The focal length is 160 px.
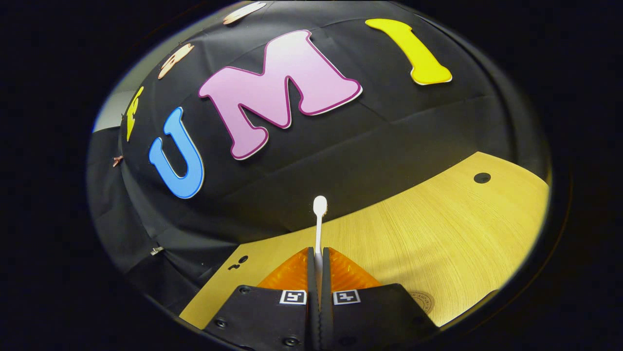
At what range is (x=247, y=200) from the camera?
451mm

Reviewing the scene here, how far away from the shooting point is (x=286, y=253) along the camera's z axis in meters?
0.43

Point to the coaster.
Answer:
(422, 301)

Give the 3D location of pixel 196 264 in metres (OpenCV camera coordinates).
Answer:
(-0.692, 0.568, 0.597)

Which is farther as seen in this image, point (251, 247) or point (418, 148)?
point (251, 247)

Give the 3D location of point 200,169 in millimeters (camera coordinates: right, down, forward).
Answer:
(-352, -37, 398)

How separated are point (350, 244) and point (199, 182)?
0.50m

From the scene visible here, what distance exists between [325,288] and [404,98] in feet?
1.39

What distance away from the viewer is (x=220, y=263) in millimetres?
611

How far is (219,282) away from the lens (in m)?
0.39

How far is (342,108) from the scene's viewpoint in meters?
0.31

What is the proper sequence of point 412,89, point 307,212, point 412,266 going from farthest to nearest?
point 307,212, point 412,89, point 412,266

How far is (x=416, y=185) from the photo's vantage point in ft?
1.30

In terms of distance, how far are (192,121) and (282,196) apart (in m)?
0.38

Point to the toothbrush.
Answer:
(320,219)

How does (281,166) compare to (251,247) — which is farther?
(251,247)

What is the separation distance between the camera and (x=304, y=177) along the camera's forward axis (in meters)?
0.40

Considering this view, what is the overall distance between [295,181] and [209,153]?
27.1 centimetres

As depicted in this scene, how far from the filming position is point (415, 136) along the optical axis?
328 mm
